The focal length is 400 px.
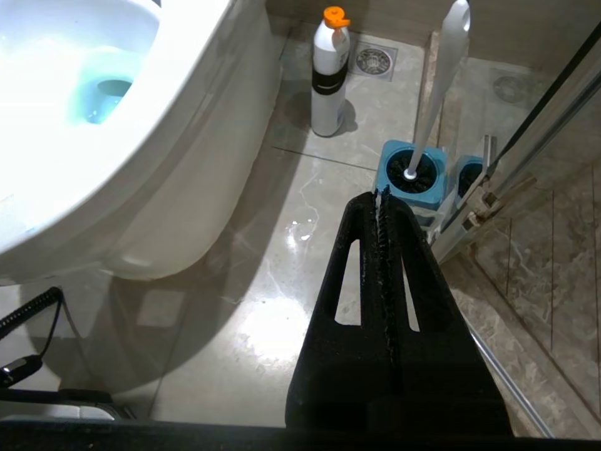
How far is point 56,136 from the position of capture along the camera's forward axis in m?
0.57

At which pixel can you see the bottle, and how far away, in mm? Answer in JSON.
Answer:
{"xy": [329, 76], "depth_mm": 676}

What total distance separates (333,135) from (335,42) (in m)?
0.23

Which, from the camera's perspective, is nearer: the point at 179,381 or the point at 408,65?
the point at 179,381

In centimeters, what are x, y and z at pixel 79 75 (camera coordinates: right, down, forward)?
(-31.1, -21.2, 59.6)

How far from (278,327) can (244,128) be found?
34.5 cm

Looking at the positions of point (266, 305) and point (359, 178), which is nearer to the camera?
point (266, 305)

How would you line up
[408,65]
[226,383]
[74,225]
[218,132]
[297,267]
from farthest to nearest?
[408,65] → [297,267] → [226,383] → [218,132] → [74,225]

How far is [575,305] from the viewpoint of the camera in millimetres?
663

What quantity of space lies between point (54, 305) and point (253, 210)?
373 millimetres

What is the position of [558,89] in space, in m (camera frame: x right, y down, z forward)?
(0.191, -0.101, 0.283)

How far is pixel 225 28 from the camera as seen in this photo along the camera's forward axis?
43.2 cm

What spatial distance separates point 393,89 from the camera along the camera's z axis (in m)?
0.89

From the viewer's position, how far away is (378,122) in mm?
857

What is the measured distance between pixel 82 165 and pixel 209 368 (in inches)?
16.77

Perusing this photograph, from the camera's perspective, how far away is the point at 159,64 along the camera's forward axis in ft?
1.30

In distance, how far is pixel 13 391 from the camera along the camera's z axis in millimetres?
441

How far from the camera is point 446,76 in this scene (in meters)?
0.42
